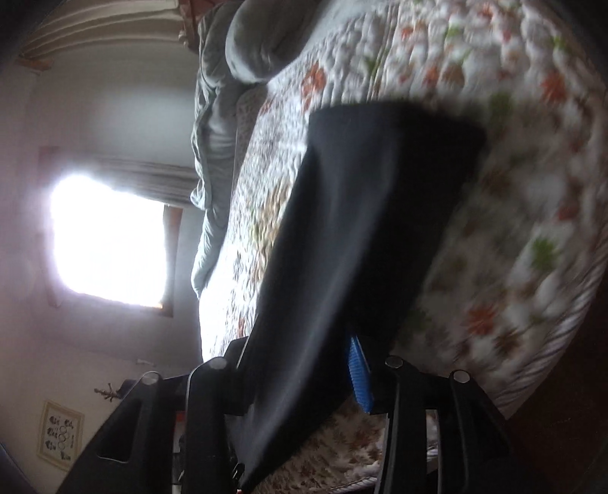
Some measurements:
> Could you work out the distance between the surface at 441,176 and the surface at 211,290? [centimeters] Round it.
Estimated: 142 cm.
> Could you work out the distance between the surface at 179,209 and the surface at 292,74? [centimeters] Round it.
Estimated: 207 cm.
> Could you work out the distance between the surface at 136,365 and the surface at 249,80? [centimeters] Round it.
Estimated: 338 cm.
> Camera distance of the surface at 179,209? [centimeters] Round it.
200 cm from the camera.
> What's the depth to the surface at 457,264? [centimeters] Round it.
It's roughly 8 cm from the lens.
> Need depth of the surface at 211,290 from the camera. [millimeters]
I'd estimate 1342 mm.
